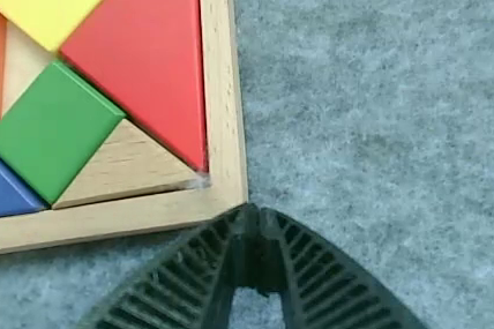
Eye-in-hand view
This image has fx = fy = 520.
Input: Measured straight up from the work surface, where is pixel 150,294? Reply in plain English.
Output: Its height is 0.051 m.
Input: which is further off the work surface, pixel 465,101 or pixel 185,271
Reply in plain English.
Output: It's pixel 185,271.
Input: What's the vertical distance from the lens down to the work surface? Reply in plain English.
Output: The camera is at 0.146 m.
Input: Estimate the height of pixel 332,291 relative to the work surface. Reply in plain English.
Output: Its height is 0.044 m.
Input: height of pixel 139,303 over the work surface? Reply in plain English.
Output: It's 0.053 m up.
